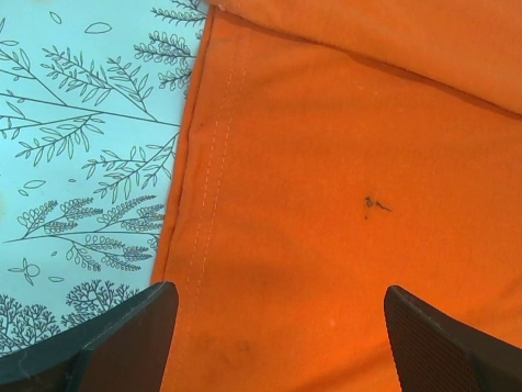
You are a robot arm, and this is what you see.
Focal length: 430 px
The sideways correction needed to align the end effector with the orange fabric at column 510, row 227 is 12.9 cm to the right.
The lateral shift required before the jaws line up with the cloth at column 61, row 90 is 9.8 cm to the left.
The z-distance from the camera to the orange fabric at column 510, row 227 is 23.9 cm.
The depth of the cloth at column 61, row 90 is 19.2 cm.
